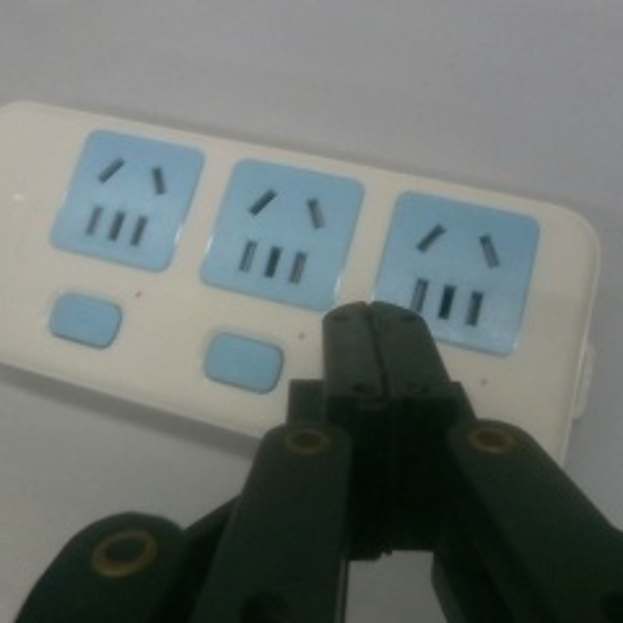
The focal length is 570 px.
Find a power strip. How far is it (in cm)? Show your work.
Location: (149, 253)
Endpoints: (233, 427), (286, 152)
Span in pixels = sqrt((286 - 233)**2 + (427 - 152)**2) = 280 px
Physical span ~ 6.9 cm
Distance = focal length * physical span / span in pixels = 570 * 6.9 / 280 = 14.0 cm
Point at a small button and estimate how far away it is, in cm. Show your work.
Location: (245, 359)
Endpoints: (209, 352), (279, 373)
Span in pixels = sqrt((279 - 209)**2 + (373 - 352)**2) = 73 px
Physical span ~ 1.7 cm
Distance = focal length * physical span / span in pixels = 570 * 1.7 / 73 = 13.3 cm
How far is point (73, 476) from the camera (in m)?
0.160
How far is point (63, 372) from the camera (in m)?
0.136
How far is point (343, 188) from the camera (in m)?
0.137
